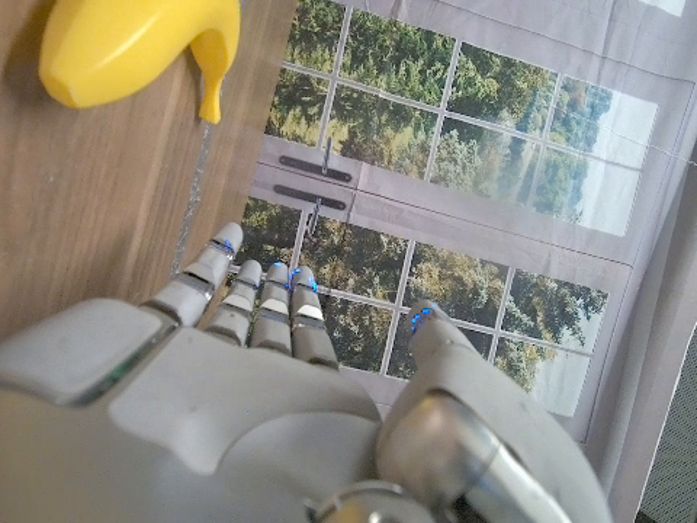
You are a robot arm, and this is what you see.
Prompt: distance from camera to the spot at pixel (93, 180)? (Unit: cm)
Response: About 14.3 cm from the camera.

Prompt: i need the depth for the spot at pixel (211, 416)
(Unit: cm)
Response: I'd say 5.7 cm.

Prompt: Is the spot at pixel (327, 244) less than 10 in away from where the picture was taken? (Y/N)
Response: N

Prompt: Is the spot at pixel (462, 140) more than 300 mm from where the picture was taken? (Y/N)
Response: Y

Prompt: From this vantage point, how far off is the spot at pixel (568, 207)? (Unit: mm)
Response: 633 mm.

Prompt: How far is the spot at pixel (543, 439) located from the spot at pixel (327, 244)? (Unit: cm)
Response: Straight line: 50.5 cm.

